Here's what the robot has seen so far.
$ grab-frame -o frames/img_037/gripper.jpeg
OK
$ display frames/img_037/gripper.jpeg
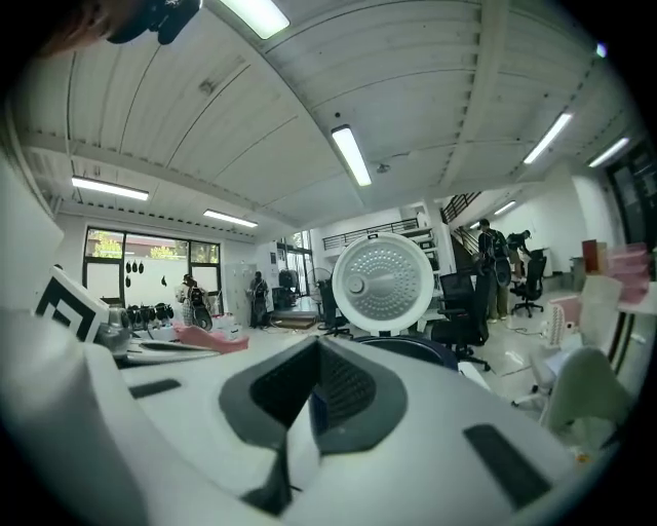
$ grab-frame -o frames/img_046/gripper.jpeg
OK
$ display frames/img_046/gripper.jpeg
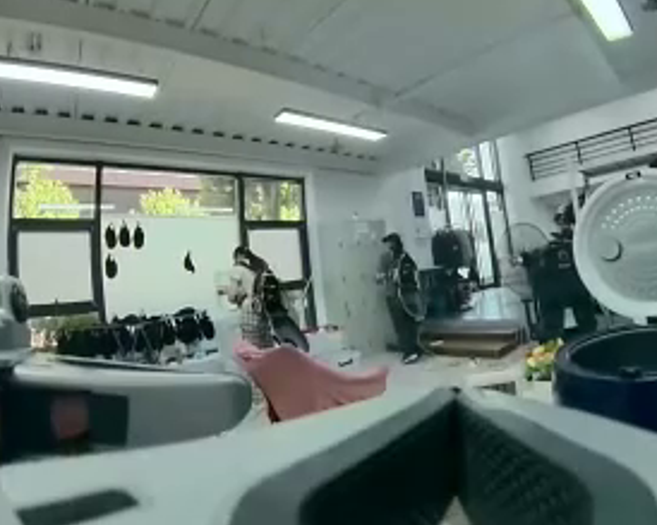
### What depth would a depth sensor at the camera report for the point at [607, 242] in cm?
52cm

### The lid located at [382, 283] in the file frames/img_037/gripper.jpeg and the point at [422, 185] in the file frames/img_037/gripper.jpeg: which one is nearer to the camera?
the lid located at [382, 283] in the file frames/img_037/gripper.jpeg

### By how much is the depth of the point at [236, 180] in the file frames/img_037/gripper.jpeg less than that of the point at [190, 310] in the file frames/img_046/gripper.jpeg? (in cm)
179cm

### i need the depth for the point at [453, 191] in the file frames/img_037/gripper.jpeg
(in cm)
274cm

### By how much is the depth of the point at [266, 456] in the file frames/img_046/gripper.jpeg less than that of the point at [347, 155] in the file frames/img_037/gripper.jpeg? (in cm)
154cm

